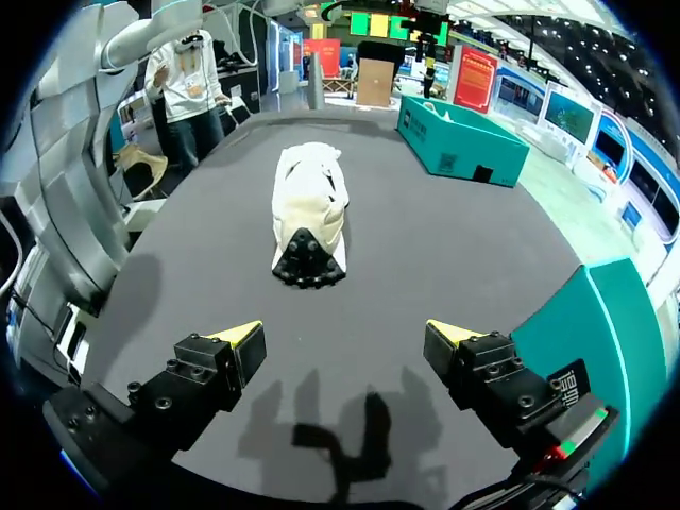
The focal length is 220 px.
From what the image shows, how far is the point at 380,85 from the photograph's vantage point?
3929 millimetres

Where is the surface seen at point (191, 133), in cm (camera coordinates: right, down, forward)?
(-97.9, -71.2, 107.1)

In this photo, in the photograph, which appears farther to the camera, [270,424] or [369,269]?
[369,269]

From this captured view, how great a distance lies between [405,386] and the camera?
18.8 centimetres

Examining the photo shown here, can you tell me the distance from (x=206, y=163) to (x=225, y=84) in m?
1.863

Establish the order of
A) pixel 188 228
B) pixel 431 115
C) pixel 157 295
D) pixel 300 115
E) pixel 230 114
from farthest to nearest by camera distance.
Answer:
pixel 230 114, pixel 300 115, pixel 431 115, pixel 188 228, pixel 157 295

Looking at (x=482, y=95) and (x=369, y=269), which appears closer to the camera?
(x=369, y=269)

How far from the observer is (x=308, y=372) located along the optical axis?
0.645 ft

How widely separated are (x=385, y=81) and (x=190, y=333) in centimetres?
521.5

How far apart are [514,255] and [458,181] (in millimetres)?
245

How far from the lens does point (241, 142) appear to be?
60.9 centimetres

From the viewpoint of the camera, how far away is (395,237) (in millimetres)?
340

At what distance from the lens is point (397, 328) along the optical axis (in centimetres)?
23.6

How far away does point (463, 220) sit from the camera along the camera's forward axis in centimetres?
38.1

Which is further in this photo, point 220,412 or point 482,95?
point 482,95

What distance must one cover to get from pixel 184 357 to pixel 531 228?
1.941 ft

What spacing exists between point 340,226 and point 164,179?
216.6cm

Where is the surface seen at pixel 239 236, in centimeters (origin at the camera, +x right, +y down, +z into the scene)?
(-16.4, -1.3, 32.6)

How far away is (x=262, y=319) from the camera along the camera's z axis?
23.5cm

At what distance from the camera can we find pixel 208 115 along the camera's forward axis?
1.073 meters

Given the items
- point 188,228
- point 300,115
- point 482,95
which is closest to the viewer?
point 188,228

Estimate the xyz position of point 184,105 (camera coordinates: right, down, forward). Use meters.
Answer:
(-0.949, -0.822, 0.890)

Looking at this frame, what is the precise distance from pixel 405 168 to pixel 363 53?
16.508 feet
